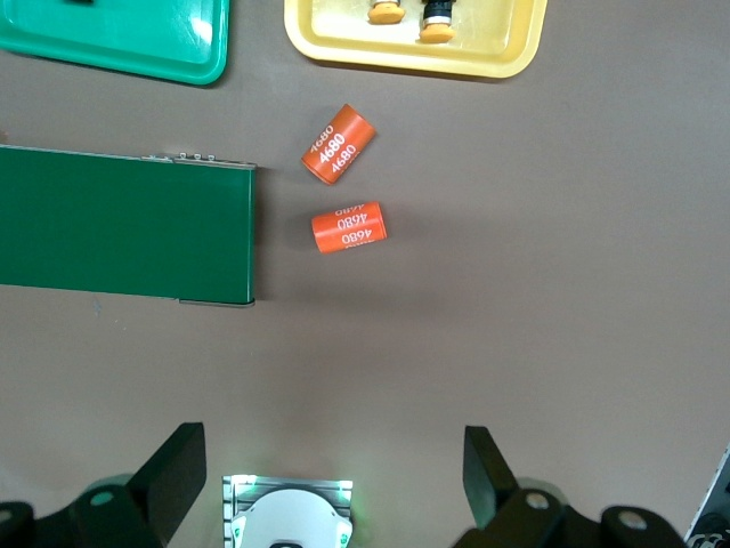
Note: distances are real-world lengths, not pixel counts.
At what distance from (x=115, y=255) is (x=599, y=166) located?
1.856ft

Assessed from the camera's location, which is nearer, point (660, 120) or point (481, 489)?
point (481, 489)

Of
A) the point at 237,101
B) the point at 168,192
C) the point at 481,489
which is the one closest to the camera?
the point at 481,489

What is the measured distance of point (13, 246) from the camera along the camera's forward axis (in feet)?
1.532

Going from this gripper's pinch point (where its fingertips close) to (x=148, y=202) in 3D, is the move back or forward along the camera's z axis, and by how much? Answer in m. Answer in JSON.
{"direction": "forward", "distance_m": 0.295}

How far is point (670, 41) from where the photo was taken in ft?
1.595

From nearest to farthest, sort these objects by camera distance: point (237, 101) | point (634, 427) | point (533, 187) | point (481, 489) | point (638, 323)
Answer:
1. point (481, 489)
2. point (237, 101)
3. point (533, 187)
4. point (638, 323)
5. point (634, 427)

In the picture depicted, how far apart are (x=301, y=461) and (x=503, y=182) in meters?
0.491

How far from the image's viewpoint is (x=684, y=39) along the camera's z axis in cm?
48.6

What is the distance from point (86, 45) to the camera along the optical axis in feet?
1.521

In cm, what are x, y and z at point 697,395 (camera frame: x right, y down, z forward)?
(48.5, 17.6, 64.3)

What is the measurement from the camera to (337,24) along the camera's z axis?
470 mm

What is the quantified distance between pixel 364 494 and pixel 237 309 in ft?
1.177

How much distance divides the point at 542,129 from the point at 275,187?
12.65 inches

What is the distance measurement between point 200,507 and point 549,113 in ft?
2.455

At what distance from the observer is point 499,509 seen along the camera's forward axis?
0.364 feet

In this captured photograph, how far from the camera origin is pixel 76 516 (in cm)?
9.9

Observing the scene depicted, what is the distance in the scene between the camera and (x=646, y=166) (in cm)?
53.0

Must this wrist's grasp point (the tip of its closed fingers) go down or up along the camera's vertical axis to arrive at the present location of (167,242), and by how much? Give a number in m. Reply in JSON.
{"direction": "up", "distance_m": 0.096}

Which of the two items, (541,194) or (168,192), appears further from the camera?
(541,194)

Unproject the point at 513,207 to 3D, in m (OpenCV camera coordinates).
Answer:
(0.180, -0.085, 0.543)

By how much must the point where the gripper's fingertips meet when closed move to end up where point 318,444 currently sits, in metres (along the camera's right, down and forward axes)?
(-0.062, 0.190, 0.489)

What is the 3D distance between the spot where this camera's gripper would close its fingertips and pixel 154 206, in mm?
389

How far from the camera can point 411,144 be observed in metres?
0.515

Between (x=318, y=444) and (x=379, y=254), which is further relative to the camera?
(x=318, y=444)

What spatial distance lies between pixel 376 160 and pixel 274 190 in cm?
12.7

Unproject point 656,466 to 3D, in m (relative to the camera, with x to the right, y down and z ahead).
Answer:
(0.452, 0.299, 0.685)
